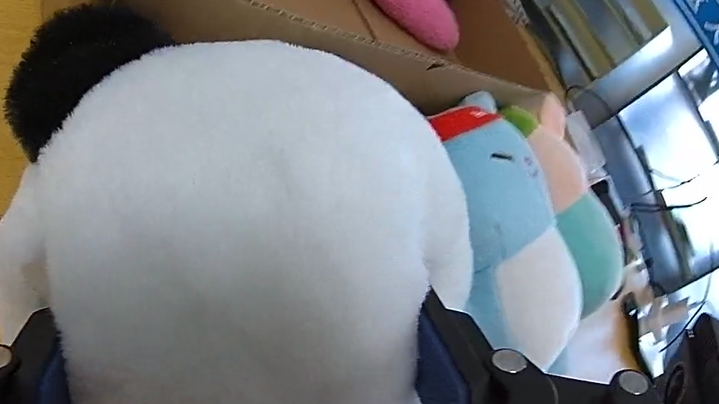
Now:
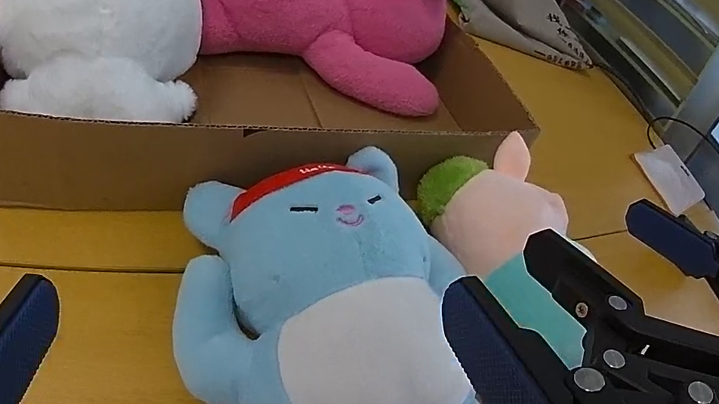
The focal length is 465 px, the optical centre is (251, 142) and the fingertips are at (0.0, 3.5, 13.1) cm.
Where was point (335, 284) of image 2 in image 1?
[532, 234]
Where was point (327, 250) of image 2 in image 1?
[526, 201]
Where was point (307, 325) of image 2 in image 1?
[517, 271]
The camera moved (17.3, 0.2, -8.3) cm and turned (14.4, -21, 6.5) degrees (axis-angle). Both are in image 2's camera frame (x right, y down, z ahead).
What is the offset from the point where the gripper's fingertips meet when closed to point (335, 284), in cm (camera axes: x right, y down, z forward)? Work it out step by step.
Match in image 1: (532, 234)
Lens distortion: too large to triangulate
Depth by eye ≈ 20.5 cm
Right of the camera ≈ 3.9 cm
Down from the camera ≈ 6.5 cm
From the fingertips = (right, down, depth) − fingertips = (3.9, 6.5, 20.5) − (0.0, 3.5, 13.1) = (3.9, 3.0, 7.4) cm
Would the fingertips close on that exact spot? no
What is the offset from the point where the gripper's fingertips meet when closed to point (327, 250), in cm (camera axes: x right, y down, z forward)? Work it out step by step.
Match in image 1: (526, 201)
Lens distortion: too large to triangulate
Depth by eye ≈ 21.4 cm
Right of the camera ≈ 3.6 cm
Down from the camera ≈ 5.1 cm
From the fingertips = (right, down, depth) − fingertips = (3.6, 5.1, 21.4) − (0.0, 3.5, 13.1) = (3.6, 1.6, 8.3) cm
Would the fingertips close on that exact spot? no
